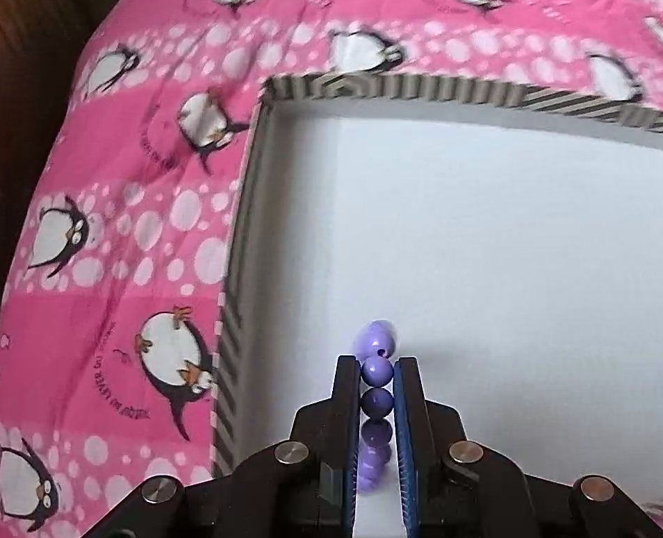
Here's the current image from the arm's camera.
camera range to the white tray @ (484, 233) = 21 centimeters
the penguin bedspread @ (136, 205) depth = 22 centimeters
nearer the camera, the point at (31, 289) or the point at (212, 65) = the point at (31, 289)
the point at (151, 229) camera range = 22 centimeters
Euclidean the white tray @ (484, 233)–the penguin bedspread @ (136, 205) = 19 centimeters
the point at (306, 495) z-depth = 7 centimeters
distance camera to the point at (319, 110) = 24 centimeters
